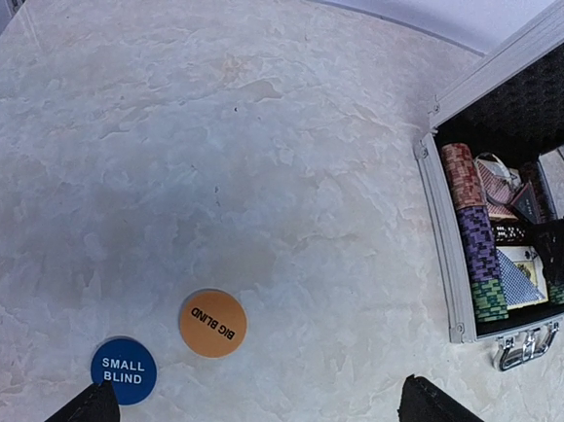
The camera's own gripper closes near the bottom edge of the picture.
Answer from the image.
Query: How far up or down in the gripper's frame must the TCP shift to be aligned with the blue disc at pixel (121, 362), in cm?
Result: The TCP, moving up or down in the end effector's frame to center on the blue disc at pixel (121, 362), needs to go 9.2 cm down.
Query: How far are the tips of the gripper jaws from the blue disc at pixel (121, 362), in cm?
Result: From the end effector fingertips to the blue disc at pixel (121, 362) it is 16.4 cm.
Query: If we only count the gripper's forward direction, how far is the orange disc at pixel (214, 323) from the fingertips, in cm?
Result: The orange disc at pixel (214, 323) lies ahead of the gripper tips, along the gripper axis, by 12.7 cm.
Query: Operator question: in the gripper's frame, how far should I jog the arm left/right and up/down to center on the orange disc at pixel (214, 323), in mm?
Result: To line the gripper up with the orange disc at pixel (214, 323) in its own frame, it should move 28 mm left and 78 mm down.
